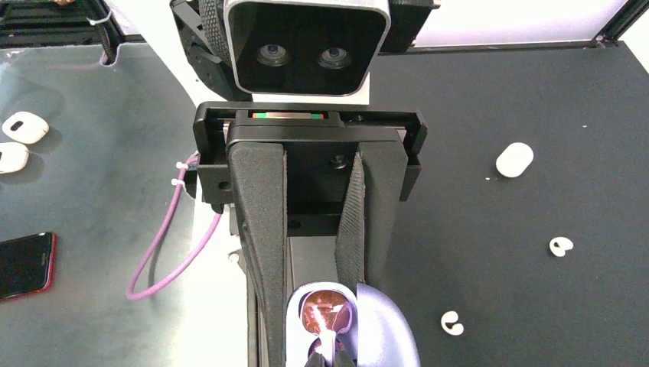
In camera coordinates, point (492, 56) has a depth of 0.639 meters.
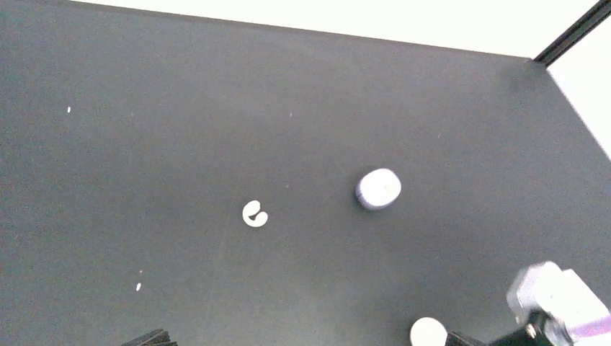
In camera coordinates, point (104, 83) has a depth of 0.392 meters.
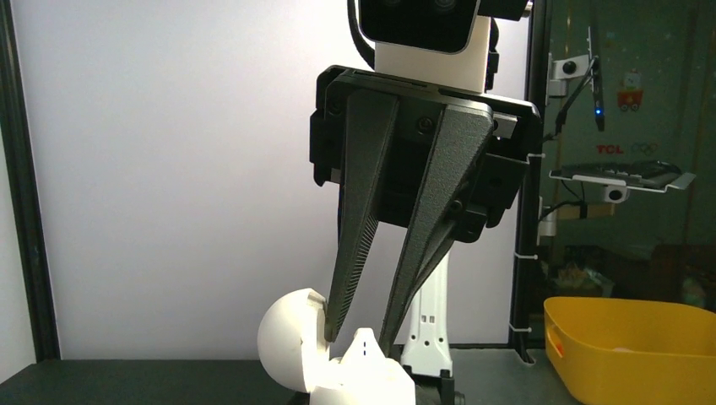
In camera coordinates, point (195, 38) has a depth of 0.703 meters.
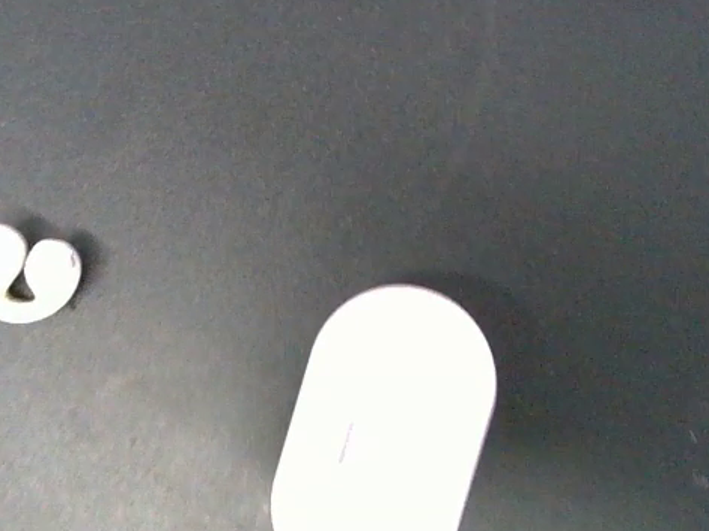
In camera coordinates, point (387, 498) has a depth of 0.134 meters.
